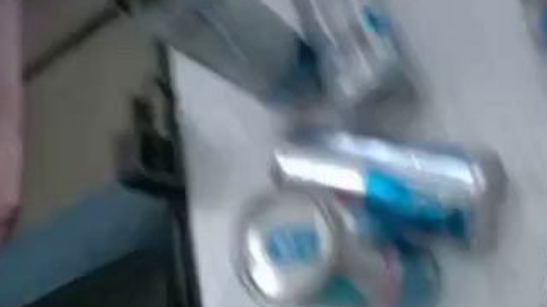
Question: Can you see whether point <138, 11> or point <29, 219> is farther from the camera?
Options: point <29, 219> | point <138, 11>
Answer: point <29, 219>

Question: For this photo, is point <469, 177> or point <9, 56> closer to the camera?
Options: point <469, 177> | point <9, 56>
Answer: point <469, 177>

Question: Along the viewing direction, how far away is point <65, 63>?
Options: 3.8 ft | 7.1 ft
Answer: 7.1 ft

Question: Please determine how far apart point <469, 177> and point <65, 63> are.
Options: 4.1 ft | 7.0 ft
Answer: 7.0 ft

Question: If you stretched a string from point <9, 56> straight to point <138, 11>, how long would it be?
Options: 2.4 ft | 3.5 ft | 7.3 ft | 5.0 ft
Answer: 7.3 ft

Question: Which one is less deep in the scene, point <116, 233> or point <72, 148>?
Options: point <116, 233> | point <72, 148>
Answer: point <116, 233>

